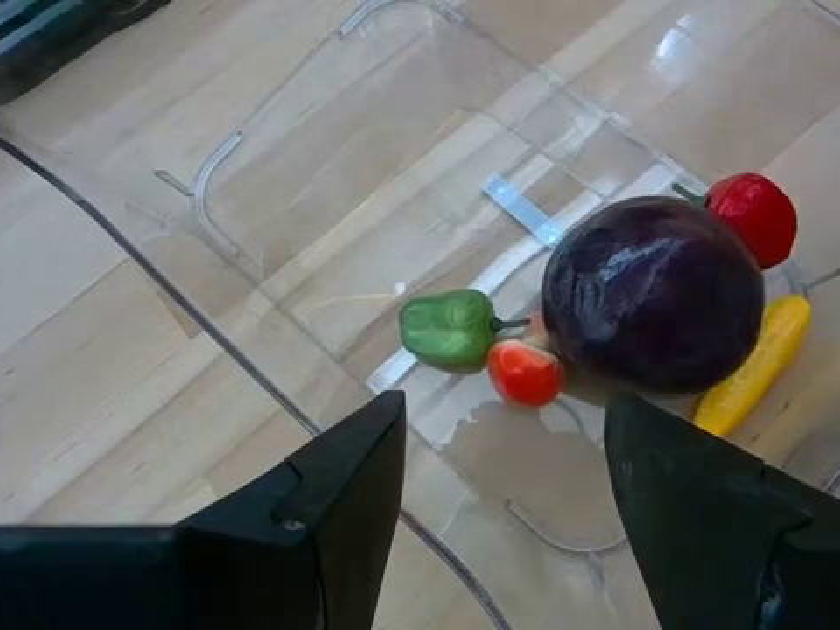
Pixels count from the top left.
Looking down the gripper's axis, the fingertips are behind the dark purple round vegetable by 6.1 centimetres.
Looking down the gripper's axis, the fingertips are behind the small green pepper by 9.2 centimetres.
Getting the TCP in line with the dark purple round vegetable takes 4.6 centimetres right and 0.8 centimetres up.
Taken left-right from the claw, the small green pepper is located 1.3 centimetres left.
